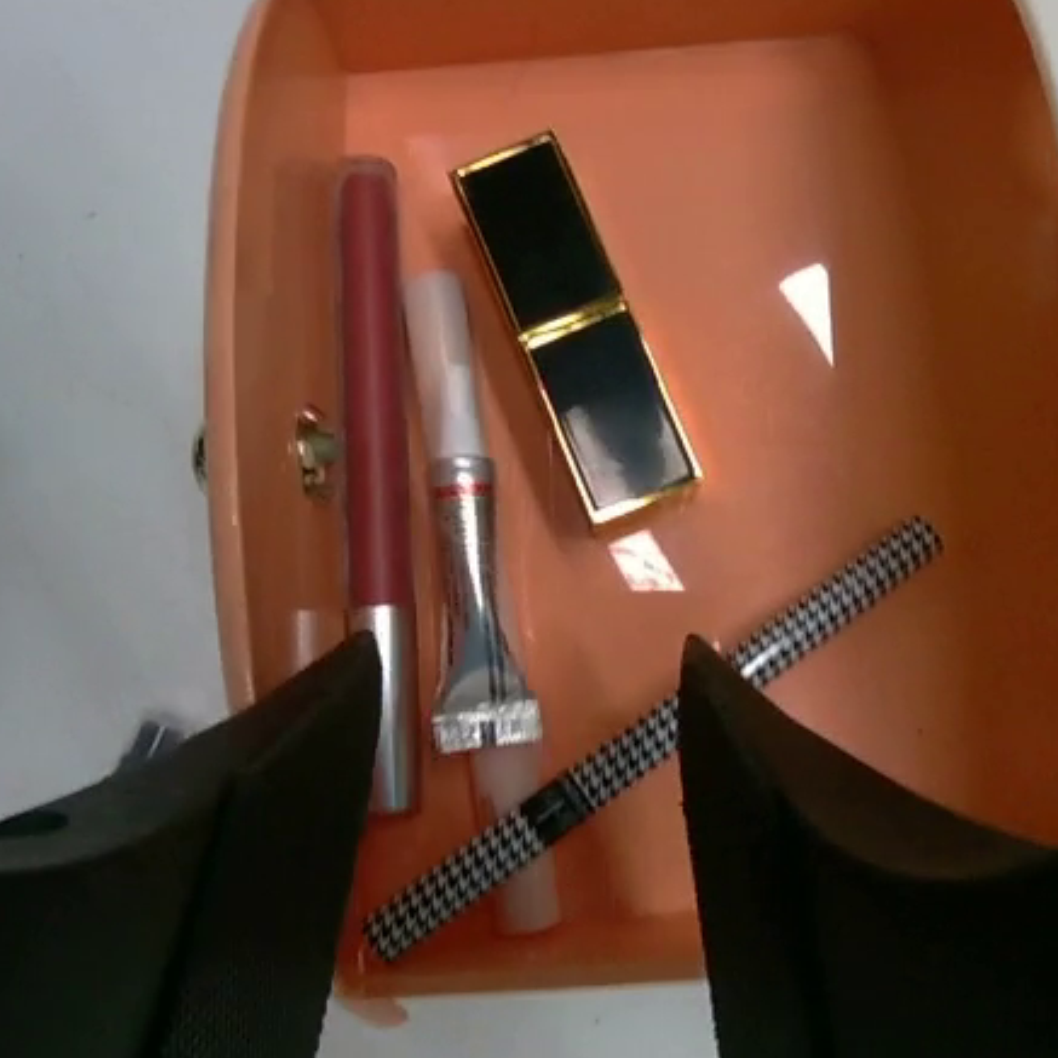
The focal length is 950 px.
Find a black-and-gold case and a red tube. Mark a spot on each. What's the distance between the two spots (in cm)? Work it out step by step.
Black-and-gold case: at (577, 330), depth ≈ 17.5 cm
Red tube: at (369, 439), depth ≈ 18.3 cm
Offset across the image ≈ 4.4 cm
Depth offset = 18.3 - 17.5 = 0.8 cm
Total distance = √(offset across the image² + depth offset²) = √(4.4² + 0.8²) = 4.5 cm
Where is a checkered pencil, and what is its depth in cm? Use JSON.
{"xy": [809, 608], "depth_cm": 18.2}
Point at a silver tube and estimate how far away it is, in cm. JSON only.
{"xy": [463, 608], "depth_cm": 18.2}
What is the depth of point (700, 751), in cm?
11.6
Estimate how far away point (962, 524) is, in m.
0.19
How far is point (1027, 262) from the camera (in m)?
0.18
